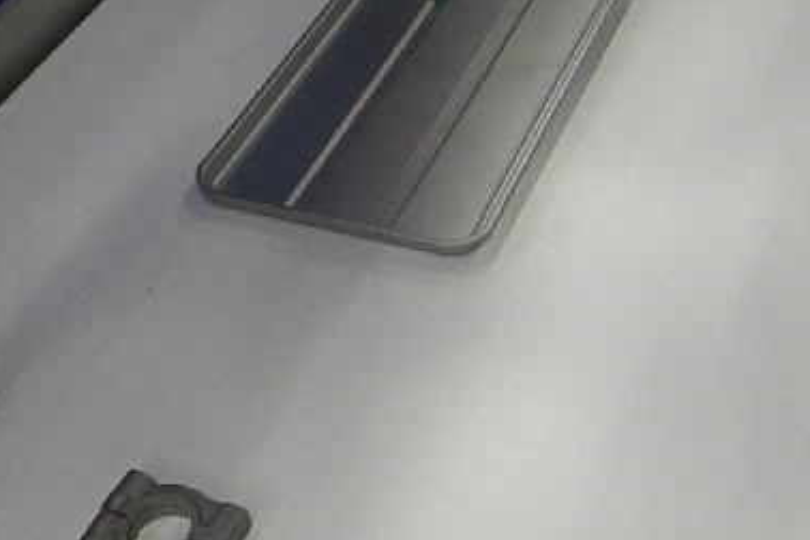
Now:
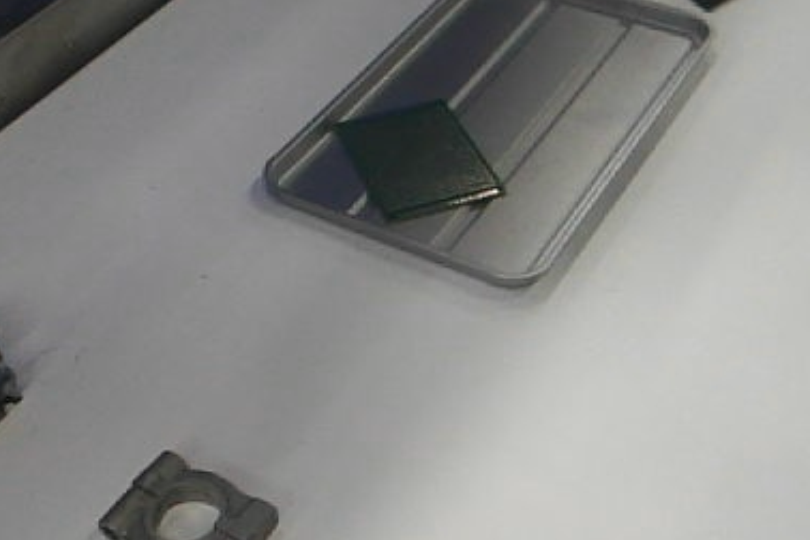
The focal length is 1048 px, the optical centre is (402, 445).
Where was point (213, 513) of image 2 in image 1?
[185, 524]
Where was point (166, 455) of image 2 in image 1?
[131, 474]
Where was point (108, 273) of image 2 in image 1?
[54, 301]
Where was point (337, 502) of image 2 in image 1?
[308, 495]
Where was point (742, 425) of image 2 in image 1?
[704, 357]
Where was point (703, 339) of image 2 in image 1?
[656, 277]
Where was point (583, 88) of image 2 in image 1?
[506, 43]
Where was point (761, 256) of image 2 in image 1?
[704, 184]
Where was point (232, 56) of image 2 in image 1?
[152, 65]
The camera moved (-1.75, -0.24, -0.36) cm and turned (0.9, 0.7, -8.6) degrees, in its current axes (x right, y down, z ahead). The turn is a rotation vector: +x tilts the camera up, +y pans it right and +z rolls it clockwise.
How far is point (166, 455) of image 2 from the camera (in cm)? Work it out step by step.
Same point in image 1: (131, 474)
Lens distortion: small
With the camera's turn undone = (131, 474) rotated by (-0.9, -0.7, 8.6) degrees = (115, 449)
Disparity in x = 115 - 166 = -51 px
Pixels from centre = 115 - 402 = -287 px
Depth = (focal length * move right - pixels from centre * move ahead) / disparity = (1048 * (-1.75) - (-287) * (-0.36)) / (-51) = (-1834 - 103.32) / (-51) = -1937.32 / (-51) = 38.0 cm
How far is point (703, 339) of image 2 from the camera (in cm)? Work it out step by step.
Same point in image 1: (656, 277)
Lens distortion: small
With the camera's turn undone = (656, 277) rotated by (-0.9, -0.7, 8.6) degrees = (663, 333)
Disparity in x = 663 - 703 = -40 px
Pixels from centre = 663 - 402 = 261 px
Depth = (focal length * move right - pixels from centre * move ahead) / disparity = (1048 * (-1.75) - 261 * (-0.36)) / (-40) = (-1834 - (-93.96)) / (-40) = -1740.04 / (-40) = 43.5 cm
